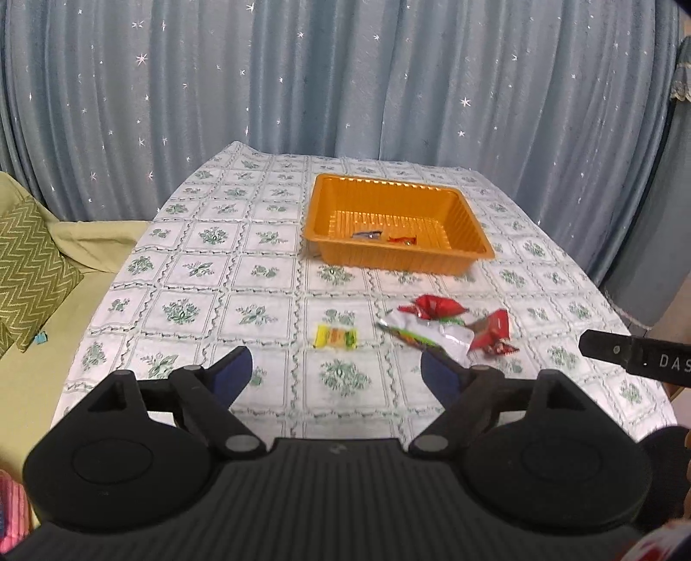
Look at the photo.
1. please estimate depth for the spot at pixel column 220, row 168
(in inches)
28.8 inches
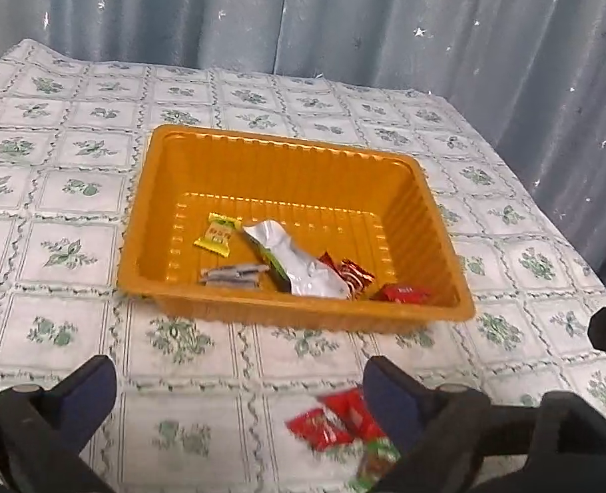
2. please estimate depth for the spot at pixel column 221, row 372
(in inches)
14.1 inches
